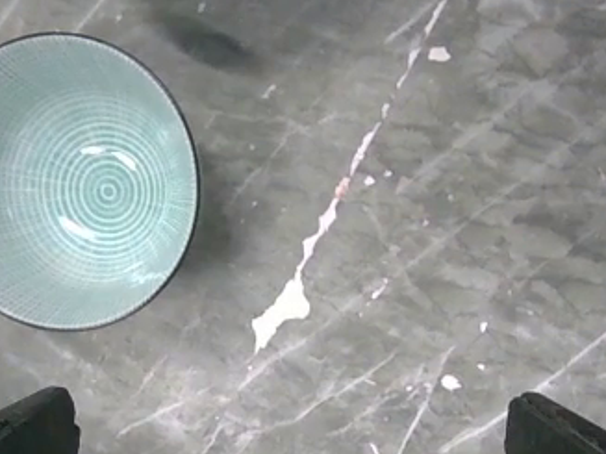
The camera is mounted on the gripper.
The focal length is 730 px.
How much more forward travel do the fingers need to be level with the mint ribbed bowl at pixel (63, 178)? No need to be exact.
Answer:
171mm
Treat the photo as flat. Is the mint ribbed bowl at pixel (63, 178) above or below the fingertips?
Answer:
above
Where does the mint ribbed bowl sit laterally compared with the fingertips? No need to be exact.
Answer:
111mm left
